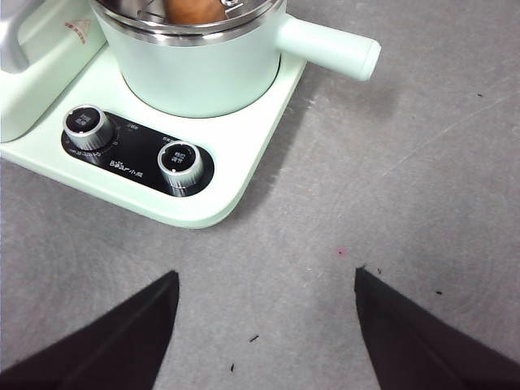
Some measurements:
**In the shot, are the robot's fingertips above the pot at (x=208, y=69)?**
no

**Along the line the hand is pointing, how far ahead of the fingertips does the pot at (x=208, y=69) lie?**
0.189 m

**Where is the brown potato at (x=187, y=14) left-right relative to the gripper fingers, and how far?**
left 0.064 m

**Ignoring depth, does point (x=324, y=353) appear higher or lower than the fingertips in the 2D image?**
lower

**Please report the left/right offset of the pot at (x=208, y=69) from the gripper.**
left 0.044 m

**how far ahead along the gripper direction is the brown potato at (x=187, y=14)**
0.225 m

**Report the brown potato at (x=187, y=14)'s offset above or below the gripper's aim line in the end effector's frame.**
up 0.100 m

